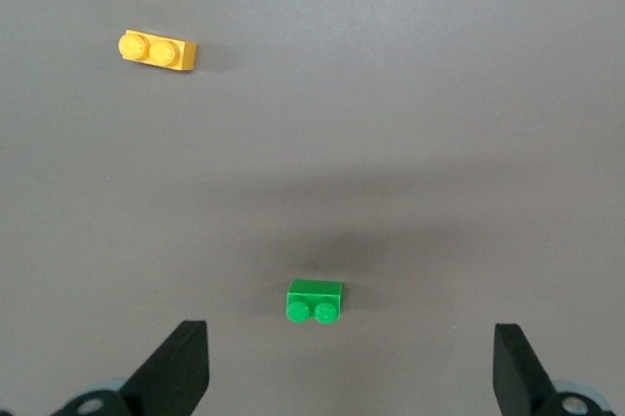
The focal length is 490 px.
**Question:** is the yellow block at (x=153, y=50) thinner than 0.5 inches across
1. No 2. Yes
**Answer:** 1

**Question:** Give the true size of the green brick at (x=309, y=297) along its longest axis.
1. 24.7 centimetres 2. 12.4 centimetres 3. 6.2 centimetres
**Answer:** 3

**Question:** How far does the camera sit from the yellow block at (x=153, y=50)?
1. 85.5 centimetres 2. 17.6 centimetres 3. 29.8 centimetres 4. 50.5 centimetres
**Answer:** 4

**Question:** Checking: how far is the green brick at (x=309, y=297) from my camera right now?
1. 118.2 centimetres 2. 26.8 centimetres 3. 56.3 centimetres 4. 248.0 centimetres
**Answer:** 3

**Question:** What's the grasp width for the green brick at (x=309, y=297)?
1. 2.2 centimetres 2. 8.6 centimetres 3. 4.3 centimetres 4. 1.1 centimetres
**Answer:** 3

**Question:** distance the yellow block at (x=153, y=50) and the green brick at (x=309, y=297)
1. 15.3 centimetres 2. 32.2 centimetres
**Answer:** 2

